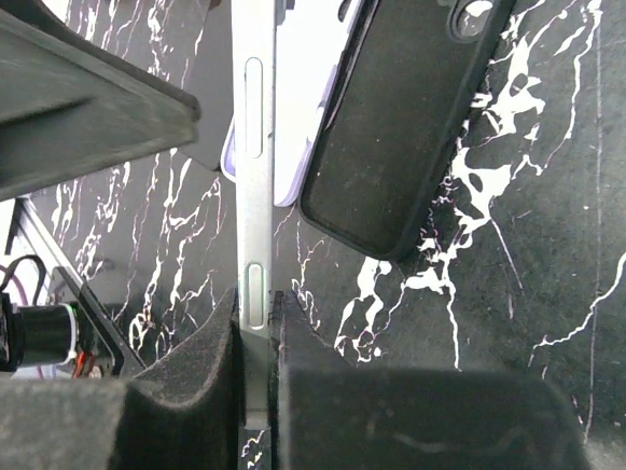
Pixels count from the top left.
camera range to the surface at (x=500, y=295) (mm): 197
the surface at (x=327, y=105) distance from the surface at (x=50, y=268) (mm): 473
the surface at (x=130, y=212) z-depth (mm): 426
farthest of the surface at (x=322, y=39) and the surface at (x=50, y=268): surface at (x=50, y=268)
range to the surface at (x=327, y=105) (mm): 259
proximity winner the surface at (x=384, y=353) vs the surface at (x=269, y=15): surface at (x=269, y=15)
